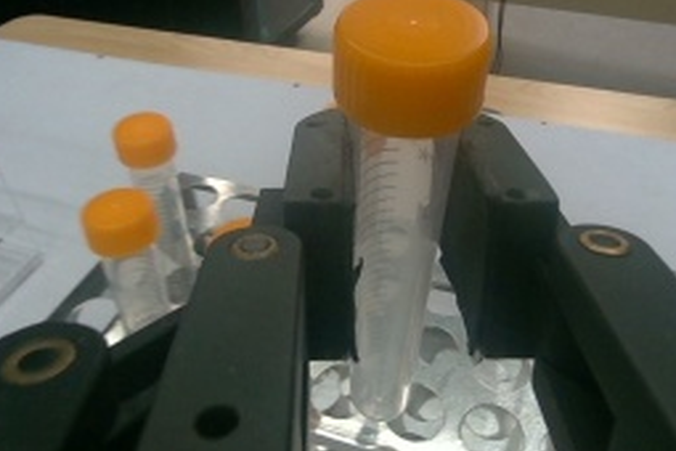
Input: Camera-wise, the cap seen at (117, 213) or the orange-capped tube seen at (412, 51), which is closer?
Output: The orange-capped tube, I think.
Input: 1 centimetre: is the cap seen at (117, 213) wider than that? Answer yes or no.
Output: yes
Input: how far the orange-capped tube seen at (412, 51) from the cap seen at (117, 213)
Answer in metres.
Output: Around 0.127 metres, point to point.
